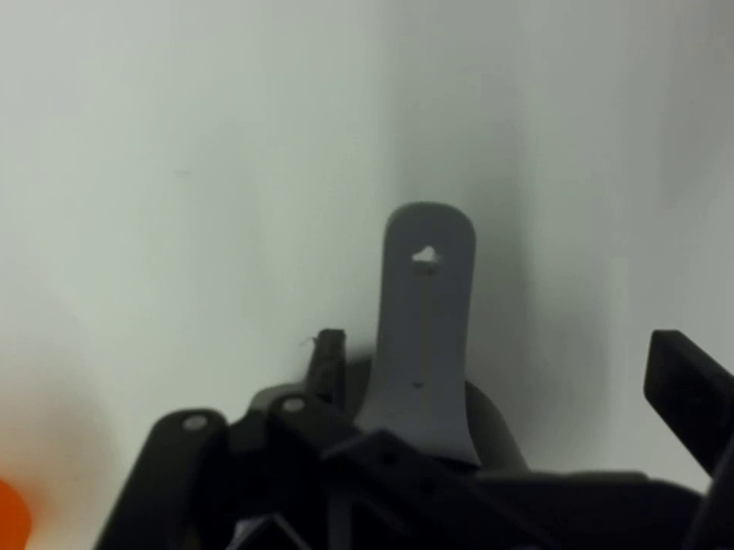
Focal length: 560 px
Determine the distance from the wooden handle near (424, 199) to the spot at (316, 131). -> Not visible
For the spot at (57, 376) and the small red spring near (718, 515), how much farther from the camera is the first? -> Not found
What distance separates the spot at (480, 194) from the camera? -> 214 mm
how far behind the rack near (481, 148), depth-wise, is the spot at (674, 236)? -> Rack not found
